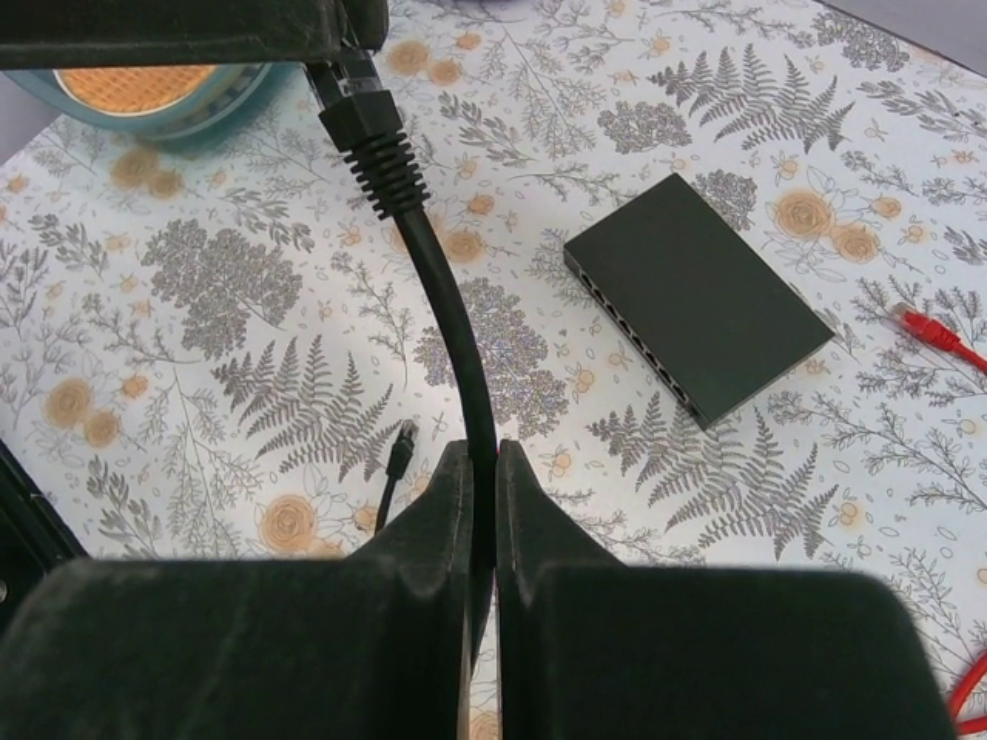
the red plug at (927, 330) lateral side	Right
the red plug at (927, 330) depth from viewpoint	38.6 cm
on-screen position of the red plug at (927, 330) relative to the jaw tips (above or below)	Above
